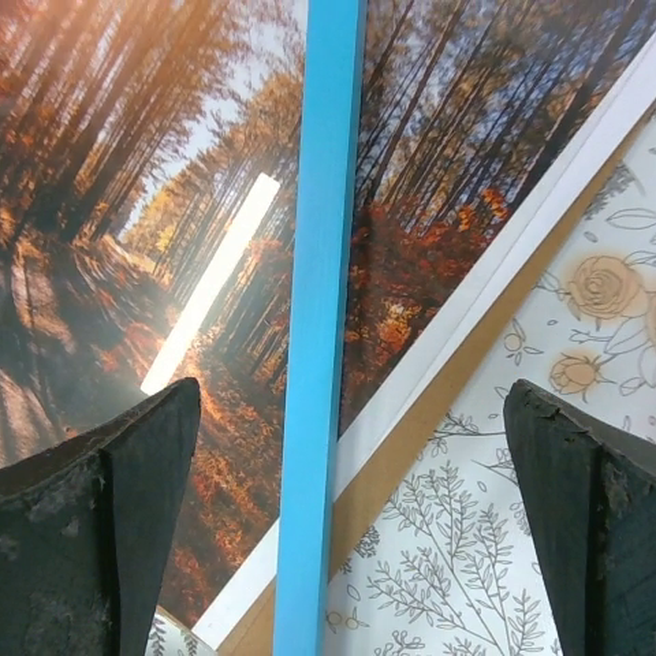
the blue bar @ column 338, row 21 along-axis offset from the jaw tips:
13.8 centimetres
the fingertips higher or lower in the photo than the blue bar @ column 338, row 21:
lower
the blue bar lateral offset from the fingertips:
0.4 centimetres to the left
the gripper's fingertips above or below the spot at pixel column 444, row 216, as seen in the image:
below
